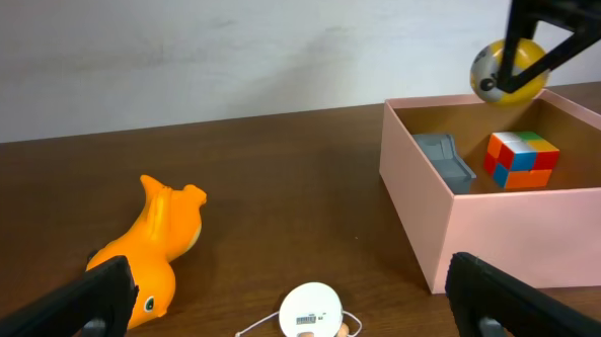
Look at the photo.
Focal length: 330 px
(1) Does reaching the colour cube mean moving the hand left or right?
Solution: right
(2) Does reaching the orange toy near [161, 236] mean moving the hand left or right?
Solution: left
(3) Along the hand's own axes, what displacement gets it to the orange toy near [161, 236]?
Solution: 11.1 cm to the left, 11.0 cm down and 14.7 cm forward
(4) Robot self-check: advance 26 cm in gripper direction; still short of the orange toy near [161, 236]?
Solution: no
